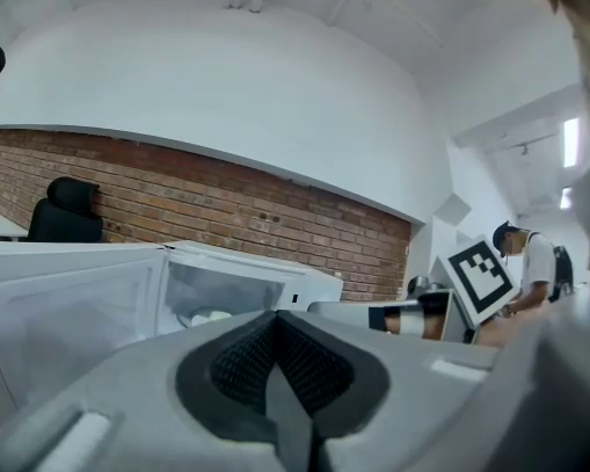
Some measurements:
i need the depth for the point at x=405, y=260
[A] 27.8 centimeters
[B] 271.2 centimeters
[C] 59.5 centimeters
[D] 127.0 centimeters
D
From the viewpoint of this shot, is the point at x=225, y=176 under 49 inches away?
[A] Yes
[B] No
A
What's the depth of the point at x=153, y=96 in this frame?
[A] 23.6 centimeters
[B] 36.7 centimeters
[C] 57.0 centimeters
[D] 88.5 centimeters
C
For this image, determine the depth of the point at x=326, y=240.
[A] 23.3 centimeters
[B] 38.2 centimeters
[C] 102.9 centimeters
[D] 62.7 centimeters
C
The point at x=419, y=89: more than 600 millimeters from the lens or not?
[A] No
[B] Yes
B
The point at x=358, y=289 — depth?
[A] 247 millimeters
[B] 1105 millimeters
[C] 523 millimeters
B
